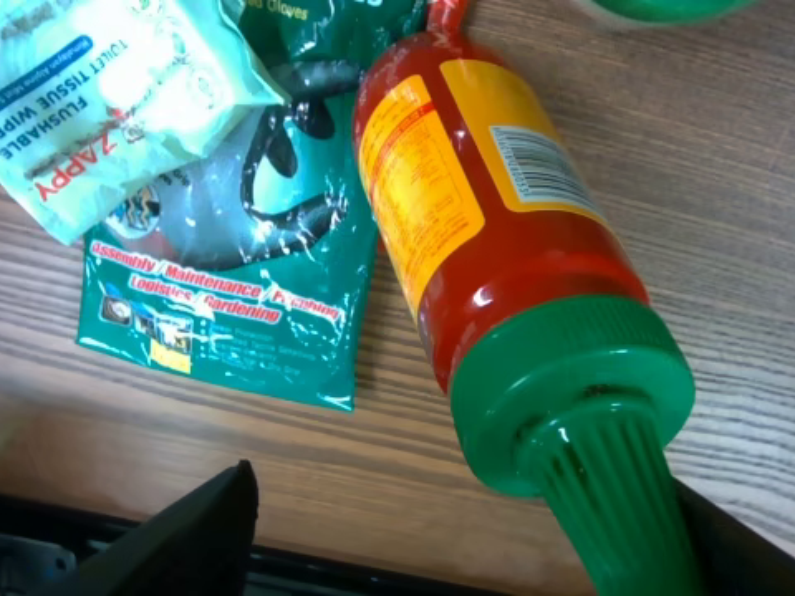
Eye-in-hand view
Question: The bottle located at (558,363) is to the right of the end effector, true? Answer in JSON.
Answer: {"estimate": true}

